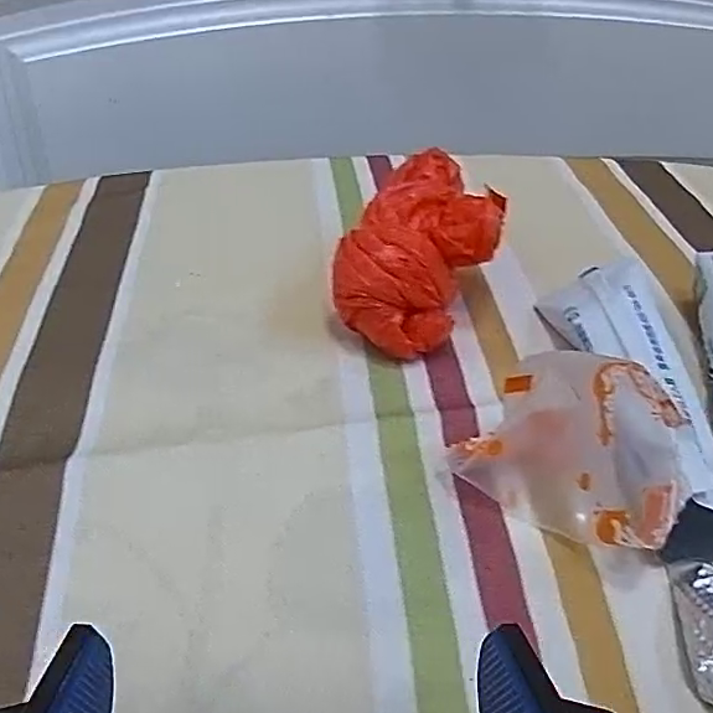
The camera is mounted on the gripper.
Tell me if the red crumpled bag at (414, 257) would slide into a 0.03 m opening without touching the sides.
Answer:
no
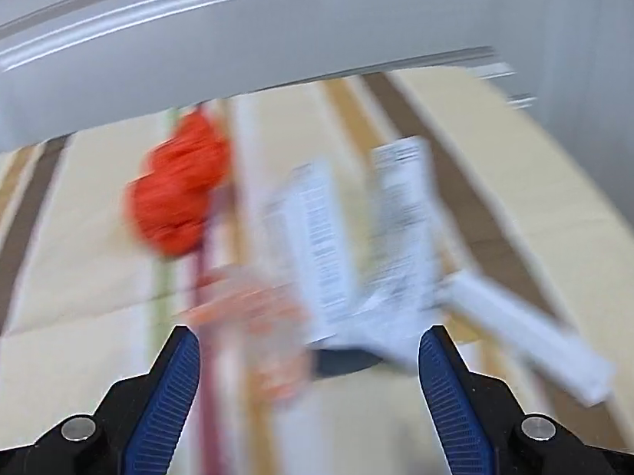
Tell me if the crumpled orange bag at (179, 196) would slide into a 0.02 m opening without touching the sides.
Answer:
no
